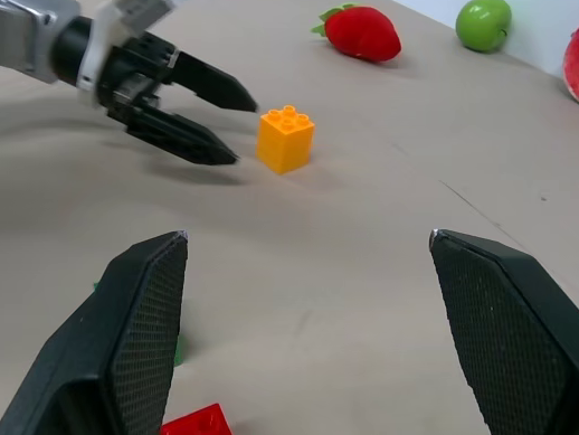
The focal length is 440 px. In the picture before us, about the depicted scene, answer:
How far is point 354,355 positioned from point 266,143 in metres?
0.178

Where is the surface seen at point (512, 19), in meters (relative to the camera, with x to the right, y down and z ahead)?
(0.358, -0.318, 0.717)

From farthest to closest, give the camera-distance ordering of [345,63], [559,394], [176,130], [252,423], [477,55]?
[477,55] → [345,63] → [176,130] → [252,423] → [559,394]

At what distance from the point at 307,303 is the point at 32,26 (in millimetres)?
245

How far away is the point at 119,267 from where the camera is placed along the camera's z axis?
75 mm

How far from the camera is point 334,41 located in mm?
575

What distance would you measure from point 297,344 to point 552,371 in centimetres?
17.9

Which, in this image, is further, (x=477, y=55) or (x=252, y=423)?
(x=477, y=55)

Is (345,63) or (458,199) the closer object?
(458,199)

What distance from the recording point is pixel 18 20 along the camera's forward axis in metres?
0.267

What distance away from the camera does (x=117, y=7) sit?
259 millimetres

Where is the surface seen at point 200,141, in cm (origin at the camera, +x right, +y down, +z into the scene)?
(-6.1, -5.2, 30.1)

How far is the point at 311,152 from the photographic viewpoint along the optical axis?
389 millimetres

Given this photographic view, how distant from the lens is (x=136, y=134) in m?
0.300

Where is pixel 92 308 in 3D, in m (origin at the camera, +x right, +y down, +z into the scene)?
(-0.030, 0.014, 0.066)

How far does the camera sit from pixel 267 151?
351 mm

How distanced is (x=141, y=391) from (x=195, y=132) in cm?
25.2

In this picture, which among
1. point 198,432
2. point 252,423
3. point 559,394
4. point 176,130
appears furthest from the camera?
point 176,130

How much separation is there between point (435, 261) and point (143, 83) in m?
0.251

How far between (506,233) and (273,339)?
0.693 ft

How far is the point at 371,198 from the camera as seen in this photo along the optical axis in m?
0.351

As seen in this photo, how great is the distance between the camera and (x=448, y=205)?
1.186ft

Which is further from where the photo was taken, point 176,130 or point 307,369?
point 176,130
